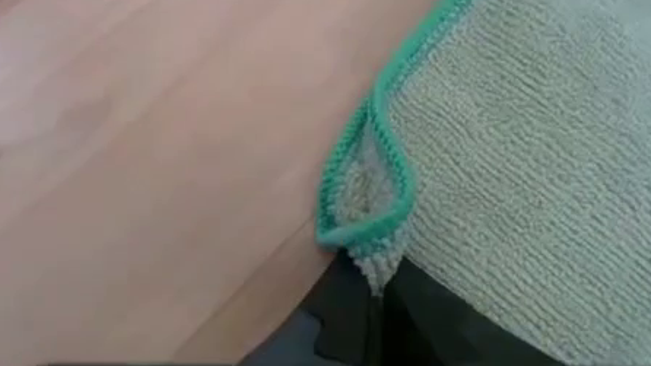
Measured from the camera, the spot at pixel column 587, row 184 is 113 millimeters away.
The spot at pixel column 110, row 339 lies at roughly 95 millimeters from the camera.
The camera is separated from the spot at pixel column 215, row 105 by 110 millimeters.
The distance between the camera and the spot at pixel column 273, row 206 comes out to 105 millimeters.
